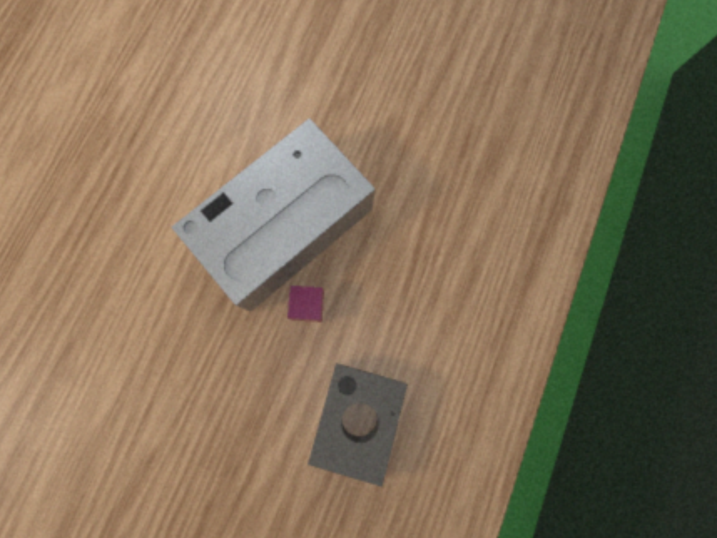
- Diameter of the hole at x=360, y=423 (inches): 1.4
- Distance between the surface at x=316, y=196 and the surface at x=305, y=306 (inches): 4.4
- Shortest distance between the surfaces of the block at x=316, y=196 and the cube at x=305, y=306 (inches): 0.5
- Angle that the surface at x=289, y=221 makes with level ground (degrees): 1
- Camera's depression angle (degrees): 79
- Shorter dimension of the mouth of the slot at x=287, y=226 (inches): 1.3
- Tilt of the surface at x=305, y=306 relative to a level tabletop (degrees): 0
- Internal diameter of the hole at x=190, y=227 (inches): 0.5
